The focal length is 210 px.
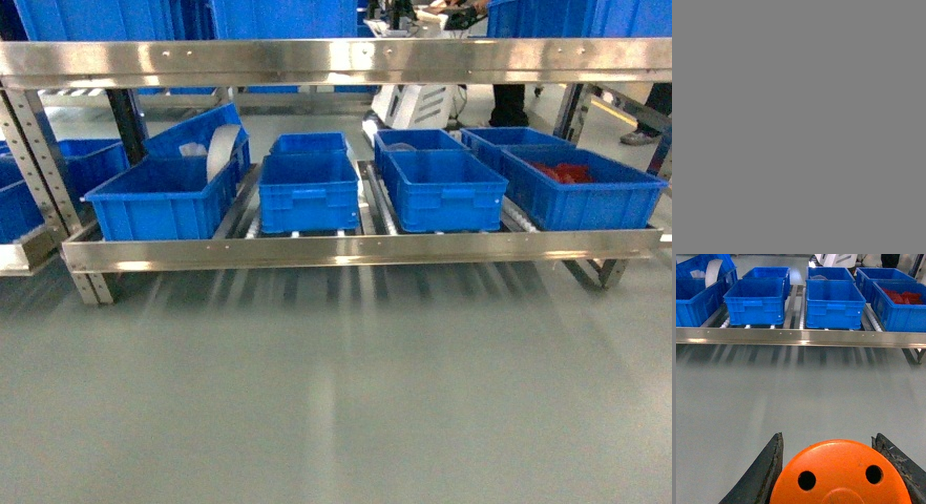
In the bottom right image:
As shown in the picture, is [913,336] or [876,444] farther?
[913,336]

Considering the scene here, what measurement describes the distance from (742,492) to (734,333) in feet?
4.017

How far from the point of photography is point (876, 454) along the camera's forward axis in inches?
2.75

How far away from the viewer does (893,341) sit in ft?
3.944

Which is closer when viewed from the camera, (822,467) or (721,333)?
(822,467)

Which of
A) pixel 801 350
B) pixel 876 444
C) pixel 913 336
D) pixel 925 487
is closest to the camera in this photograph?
pixel 925 487

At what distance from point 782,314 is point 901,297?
82.0 cm

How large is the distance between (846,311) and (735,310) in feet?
2.054

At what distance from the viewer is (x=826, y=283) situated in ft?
4.798

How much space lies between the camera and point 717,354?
1.619m

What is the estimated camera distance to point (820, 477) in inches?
2.59

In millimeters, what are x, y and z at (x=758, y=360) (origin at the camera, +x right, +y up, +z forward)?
(-315, 131, 1559)

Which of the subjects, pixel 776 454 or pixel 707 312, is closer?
pixel 776 454

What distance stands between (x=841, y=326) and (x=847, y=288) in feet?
1.393

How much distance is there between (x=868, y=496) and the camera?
0.204 feet

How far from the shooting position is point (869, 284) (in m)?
1.516

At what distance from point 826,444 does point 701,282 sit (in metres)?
1.738

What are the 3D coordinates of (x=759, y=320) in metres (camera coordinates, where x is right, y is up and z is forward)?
(-0.248, 0.345, 1.247)

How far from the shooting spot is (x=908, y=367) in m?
1.491

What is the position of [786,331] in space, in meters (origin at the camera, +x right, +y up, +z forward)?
(-0.083, 0.265, 1.174)

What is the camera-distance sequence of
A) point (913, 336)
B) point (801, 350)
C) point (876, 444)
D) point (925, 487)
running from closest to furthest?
point (925, 487) < point (876, 444) < point (913, 336) < point (801, 350)

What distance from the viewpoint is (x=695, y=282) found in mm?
1499

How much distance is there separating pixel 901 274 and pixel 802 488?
1.993 m
